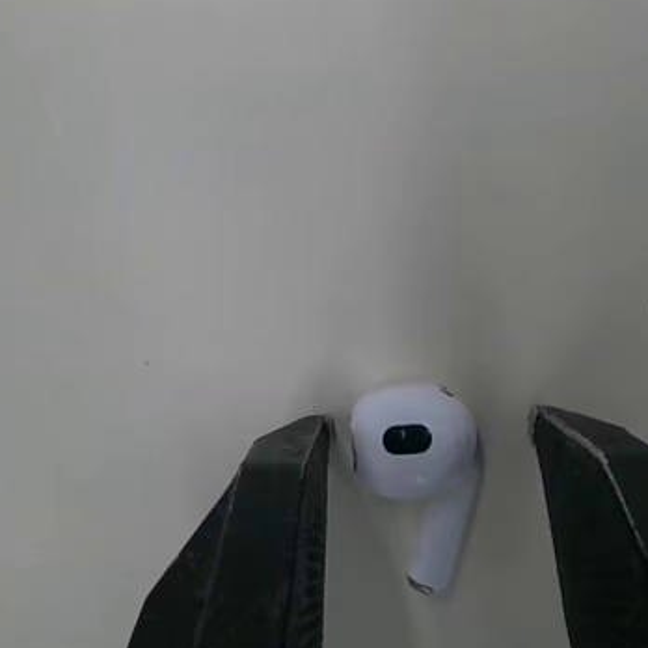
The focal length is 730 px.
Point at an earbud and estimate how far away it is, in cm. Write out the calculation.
Pixel: (416, 442)
Opposite edges: (379, 494), (479, 481)
Apparent span = √((479 − 379)² + (494 − 481)²) = 101 px
Real span ≈ 1.5 cm
Depth = focal length × real span ÷ apparent span = 730 × 1.5 ÷ 101 = 10.8 cm
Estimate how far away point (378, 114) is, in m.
0.097
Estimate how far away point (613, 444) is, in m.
0.080
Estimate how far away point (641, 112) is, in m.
0.097
